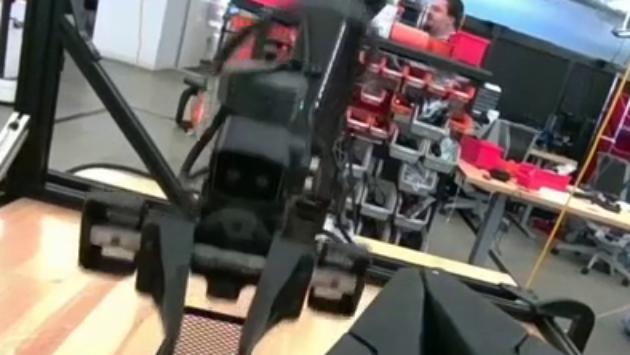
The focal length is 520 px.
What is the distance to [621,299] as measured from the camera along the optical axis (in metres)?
3.442

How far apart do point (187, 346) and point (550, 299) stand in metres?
0.565

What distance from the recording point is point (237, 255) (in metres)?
0.343

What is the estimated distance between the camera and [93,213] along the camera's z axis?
0.330 metres

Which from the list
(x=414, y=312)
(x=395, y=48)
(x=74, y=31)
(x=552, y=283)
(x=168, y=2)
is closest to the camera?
(x=414, y=312)

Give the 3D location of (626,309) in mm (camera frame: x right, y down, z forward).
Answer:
(2140, 906, 3290)

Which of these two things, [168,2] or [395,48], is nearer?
[395,48]

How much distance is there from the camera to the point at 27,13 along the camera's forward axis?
0.661 m

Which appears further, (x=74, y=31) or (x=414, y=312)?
(x=74, y=31)

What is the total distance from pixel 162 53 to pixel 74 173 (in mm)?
4696

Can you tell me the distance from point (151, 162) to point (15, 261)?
0.197m

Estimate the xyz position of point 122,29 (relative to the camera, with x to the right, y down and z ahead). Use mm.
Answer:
(-1805, -1396, 5152)

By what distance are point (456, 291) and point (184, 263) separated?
0.249 m

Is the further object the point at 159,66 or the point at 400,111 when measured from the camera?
the point at 159,66

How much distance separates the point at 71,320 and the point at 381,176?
203.2 centimetres

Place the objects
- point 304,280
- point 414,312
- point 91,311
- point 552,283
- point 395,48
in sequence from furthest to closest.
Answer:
1. point 552,283
2. point 395,48
3. point 91,311
4. point 304,280
5. point 414,312

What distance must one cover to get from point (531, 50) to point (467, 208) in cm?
185.5

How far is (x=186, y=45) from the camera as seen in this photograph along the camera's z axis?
522.7cm

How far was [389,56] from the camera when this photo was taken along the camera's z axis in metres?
2.339

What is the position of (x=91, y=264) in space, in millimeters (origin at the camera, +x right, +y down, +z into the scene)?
(-148, 59, 358)

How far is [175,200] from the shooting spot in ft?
2.314

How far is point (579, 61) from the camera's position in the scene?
4573 millimetres

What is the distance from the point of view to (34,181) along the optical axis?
70.7 cm
